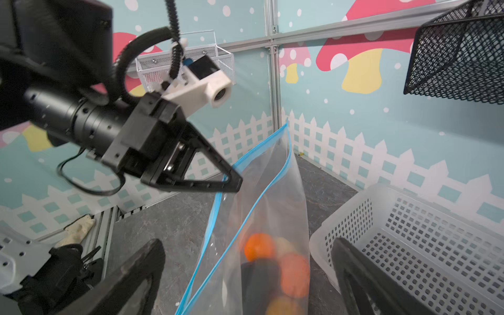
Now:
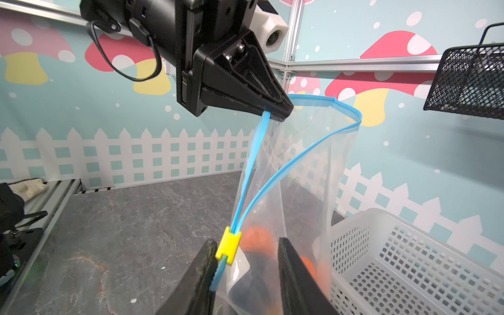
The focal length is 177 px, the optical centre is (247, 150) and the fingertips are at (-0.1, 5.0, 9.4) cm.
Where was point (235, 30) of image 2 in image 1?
[172, 134]
